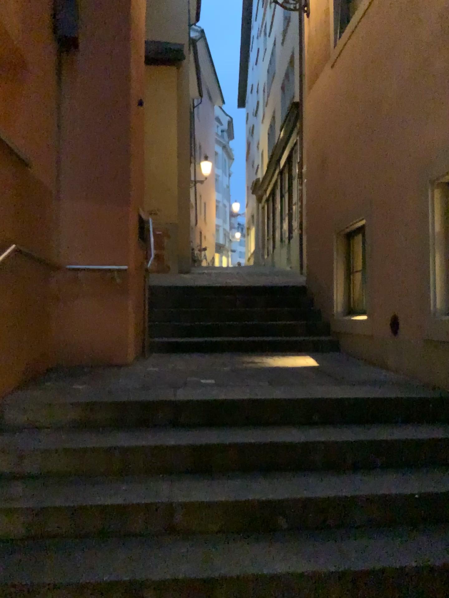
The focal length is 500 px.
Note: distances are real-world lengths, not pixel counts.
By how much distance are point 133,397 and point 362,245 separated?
2.65 meters

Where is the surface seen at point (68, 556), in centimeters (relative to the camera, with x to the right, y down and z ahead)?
(-62, 106, 200)

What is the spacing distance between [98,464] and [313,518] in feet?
3.55

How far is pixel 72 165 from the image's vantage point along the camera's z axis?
4246 millimetres

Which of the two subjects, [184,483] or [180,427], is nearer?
[184,483]

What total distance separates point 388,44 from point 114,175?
8.15ft

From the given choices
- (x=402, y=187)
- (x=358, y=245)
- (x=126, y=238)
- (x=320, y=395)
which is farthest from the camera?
(x=358, y=245)

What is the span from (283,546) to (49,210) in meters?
3.16

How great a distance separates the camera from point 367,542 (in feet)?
7.01

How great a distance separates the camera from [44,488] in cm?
231

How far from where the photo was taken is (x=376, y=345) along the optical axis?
14.1ft

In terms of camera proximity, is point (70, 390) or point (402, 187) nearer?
point (70, 390)

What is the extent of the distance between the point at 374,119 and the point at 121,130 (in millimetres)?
2185

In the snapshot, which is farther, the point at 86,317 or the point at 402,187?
the point at 86,317

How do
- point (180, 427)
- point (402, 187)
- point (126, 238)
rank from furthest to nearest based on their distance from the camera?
point (126, 238) → point (402, 187) → point (180, 427)

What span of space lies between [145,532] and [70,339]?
2.33 meters

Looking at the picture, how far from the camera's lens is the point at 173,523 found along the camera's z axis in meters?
2.19

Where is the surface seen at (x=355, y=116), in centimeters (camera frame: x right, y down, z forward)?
(126, -168, 476)

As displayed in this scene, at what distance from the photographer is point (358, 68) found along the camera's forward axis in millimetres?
4727

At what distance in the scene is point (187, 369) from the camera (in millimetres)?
3836

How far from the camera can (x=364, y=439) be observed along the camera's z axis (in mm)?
2715

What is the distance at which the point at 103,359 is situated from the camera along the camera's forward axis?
419cm

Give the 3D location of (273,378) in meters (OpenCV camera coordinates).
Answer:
(0.35, 0.61, 3.52)
